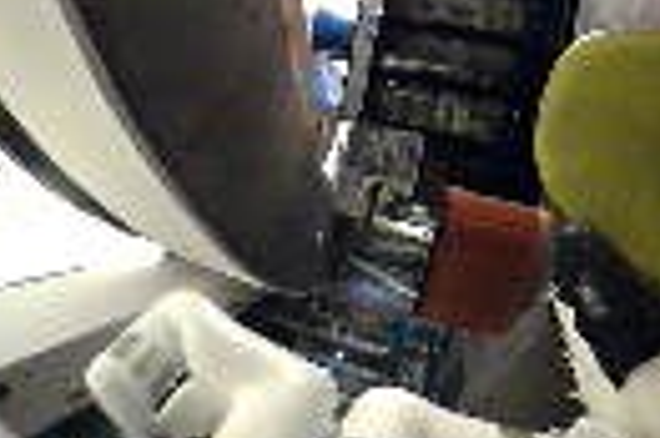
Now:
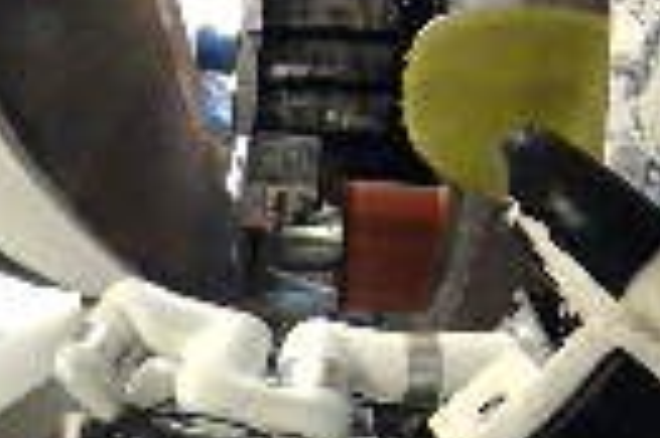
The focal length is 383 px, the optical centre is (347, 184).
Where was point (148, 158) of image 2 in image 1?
[248, 133]
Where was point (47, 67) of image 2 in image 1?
[157, 31]
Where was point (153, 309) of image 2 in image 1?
[204, 332]
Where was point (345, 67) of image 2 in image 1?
[460, 67]
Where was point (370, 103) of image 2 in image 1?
[482, 107]
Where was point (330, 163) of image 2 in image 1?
[432, 162]
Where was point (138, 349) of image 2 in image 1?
[181, 371]
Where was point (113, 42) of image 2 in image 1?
[227, 14]
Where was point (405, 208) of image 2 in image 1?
[500, 225]
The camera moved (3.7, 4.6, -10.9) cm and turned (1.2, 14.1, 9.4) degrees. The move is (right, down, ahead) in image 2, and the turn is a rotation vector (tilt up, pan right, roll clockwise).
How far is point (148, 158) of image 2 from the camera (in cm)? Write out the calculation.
Match in image 1: (248, 133)
Lens distortion: too large to triangulate
Estimated depth ≈ 258.5 cm
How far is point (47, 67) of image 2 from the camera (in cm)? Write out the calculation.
Match in image 1: (157, 31)
Lens distortion: too large to triangulate
Estimated depth ≈ 150.9 cm
